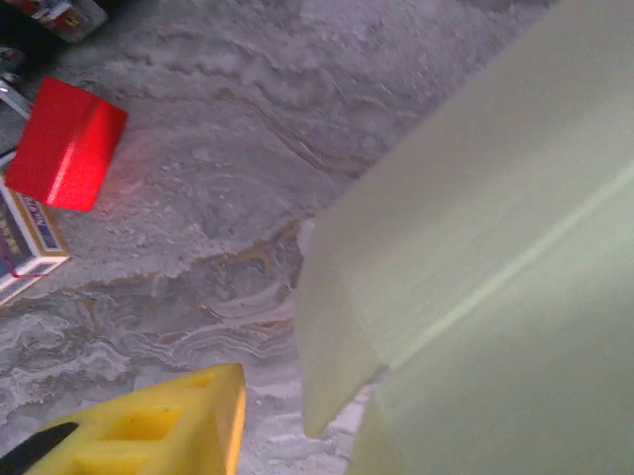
Seen from the camera, the box at <32, 244> lies at a depth of 202 mm.
Looking through the camera, the red block is about 189 mm away.
The estimate for the length of the red block is 59 mm.
